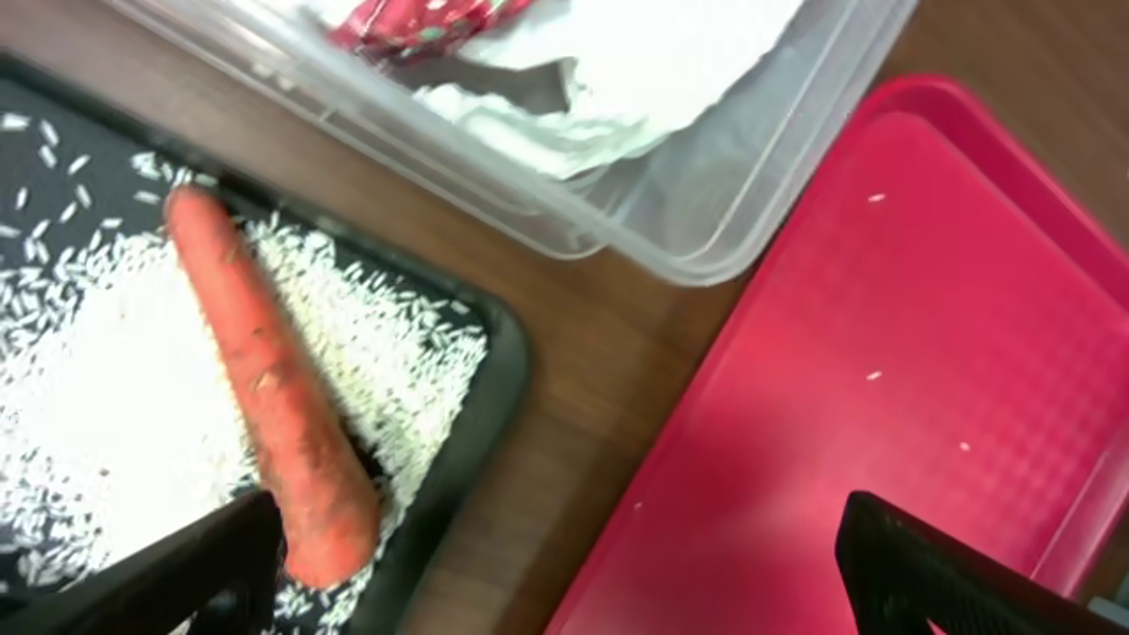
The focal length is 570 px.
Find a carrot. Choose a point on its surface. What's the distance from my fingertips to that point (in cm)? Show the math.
Where the fingertips would meet: pixel (559, 521), depth ≈ 9.5 cm
Carrot: pixel (311, 470), depth ≈ 19.2 cm
Forward = object depth − fingertip depth = 19.2 − 9.5 = 9.7 cm
Right of the fingertips ≈ -8.5 cm
Down from the fingertips ≈ 1.7 cm
Total distance = √(forward² + right² + down²) = √(9.7² + (-8.5)² + 1.7²) = 13.0 cm
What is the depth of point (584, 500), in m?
0.26
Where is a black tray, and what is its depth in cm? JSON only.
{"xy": [496, 394], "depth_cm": 23.9}
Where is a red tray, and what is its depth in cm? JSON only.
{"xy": [911, 378], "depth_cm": 29.9}
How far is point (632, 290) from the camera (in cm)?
25.3
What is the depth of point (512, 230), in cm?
23.1
